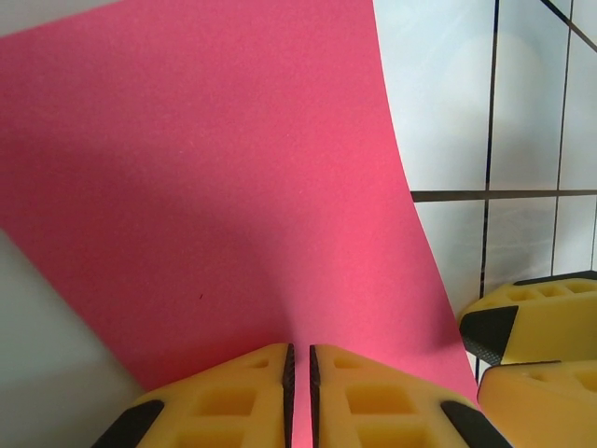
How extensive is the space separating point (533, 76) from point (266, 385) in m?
0.205

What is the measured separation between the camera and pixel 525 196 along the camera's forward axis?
19.6 centimetres

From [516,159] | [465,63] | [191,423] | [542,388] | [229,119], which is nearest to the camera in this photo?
[191,423]

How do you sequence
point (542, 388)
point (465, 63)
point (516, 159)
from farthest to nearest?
point (516, 159) > point (465, 63) > point (542, 388)

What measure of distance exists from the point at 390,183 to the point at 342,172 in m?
0.022

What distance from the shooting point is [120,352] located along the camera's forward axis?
71mm

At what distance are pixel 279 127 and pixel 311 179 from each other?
0.053ft

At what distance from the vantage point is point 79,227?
65 mm

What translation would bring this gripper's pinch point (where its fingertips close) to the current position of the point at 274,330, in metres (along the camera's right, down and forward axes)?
(-0.007, -0.008, 0.000)

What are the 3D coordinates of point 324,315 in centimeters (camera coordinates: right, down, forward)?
(0.8, 2.5, 10.5)

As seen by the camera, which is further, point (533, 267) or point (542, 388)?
point (533, 267)

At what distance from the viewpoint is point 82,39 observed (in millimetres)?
62

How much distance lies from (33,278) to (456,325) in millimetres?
150

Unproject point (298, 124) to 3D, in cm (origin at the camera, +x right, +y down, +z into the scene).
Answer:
(0.0, -2.6, 9.3)

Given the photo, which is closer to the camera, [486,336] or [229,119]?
[229,119]

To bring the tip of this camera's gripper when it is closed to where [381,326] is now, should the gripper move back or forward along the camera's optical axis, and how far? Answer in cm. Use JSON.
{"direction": "forward", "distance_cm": 2.8}

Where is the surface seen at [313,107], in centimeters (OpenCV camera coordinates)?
(0.4, -3.1, 9.6)

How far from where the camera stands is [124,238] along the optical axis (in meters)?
0.070

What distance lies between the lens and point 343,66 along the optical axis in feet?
0.334

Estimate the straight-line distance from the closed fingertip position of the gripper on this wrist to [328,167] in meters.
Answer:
0.051

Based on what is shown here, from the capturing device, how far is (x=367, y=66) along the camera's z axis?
108 millimetres

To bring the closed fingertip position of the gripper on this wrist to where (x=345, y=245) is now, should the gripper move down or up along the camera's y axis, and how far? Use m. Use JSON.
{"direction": "up", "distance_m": 0.029}

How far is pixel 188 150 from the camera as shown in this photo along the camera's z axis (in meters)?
0.076

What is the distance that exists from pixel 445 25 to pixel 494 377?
0.399 ft

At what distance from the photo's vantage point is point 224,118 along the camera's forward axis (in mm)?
80

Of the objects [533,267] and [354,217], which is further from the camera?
[533,267]
